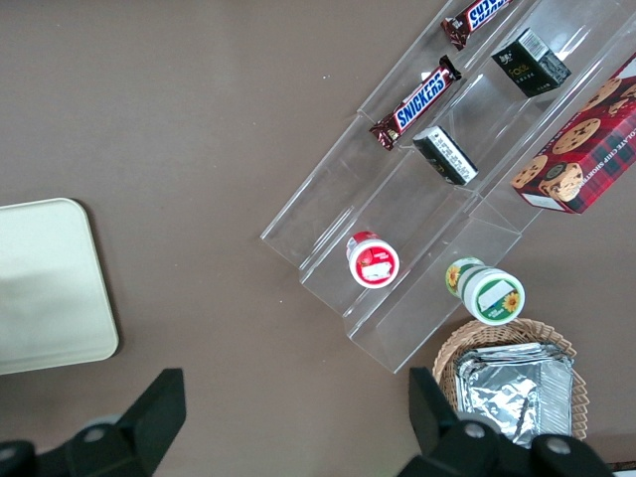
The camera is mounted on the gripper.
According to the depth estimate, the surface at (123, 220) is 0.585 metres from the camera.
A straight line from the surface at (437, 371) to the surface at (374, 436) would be 0.161 metres long.
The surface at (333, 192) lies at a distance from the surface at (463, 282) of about 0.245 metres.
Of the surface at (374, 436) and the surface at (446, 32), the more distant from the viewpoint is the surface at (374, 436).
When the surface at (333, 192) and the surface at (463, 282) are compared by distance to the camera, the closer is the surface at (463, 282).
